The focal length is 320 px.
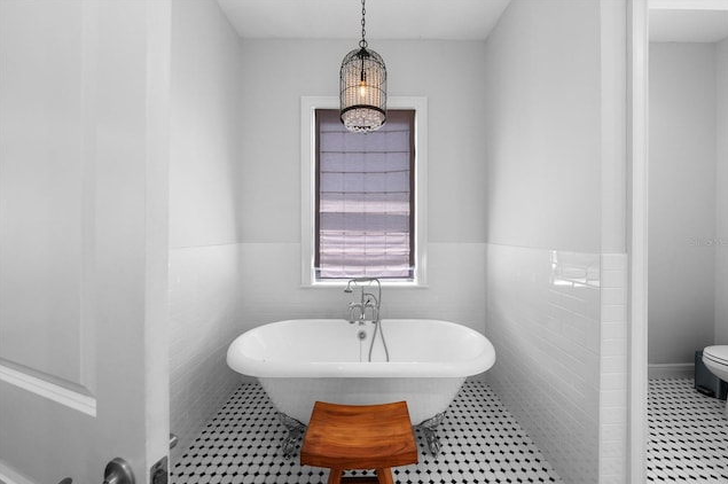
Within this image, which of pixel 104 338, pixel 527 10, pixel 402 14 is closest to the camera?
pixel 104 338

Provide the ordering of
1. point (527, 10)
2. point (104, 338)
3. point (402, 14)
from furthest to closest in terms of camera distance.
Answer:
1. point (402, 14)
2. point (527, 10)
3. point (104, 338)

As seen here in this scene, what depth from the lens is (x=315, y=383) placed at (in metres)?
1.69

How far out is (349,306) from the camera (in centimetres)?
244

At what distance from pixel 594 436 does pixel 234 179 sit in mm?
2604

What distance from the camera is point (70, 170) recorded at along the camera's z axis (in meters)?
0.49

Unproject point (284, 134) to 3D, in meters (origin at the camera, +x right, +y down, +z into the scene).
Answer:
(-0.64, -0.87, 2.60)

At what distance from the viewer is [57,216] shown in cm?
51

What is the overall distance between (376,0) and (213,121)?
137cm

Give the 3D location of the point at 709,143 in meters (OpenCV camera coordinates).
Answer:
(2.44, -0.69, 2.26)

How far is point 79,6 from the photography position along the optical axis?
19.4 inches

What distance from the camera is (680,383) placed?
2348 millimetres

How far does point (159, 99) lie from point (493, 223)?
2.38 meters

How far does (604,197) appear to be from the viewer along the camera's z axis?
1.35 metres

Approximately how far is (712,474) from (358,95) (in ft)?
8.53

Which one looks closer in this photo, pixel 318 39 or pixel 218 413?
pixel 218 413

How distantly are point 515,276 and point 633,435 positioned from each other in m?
0.97

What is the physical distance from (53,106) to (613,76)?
1817 mm

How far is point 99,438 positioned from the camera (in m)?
0.50

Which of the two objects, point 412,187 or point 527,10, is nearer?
point 527,10

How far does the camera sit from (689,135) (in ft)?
7.44

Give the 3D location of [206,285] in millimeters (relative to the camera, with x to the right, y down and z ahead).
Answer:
(-991, 272, 2023)

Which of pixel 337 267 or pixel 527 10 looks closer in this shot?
pixel 527 10
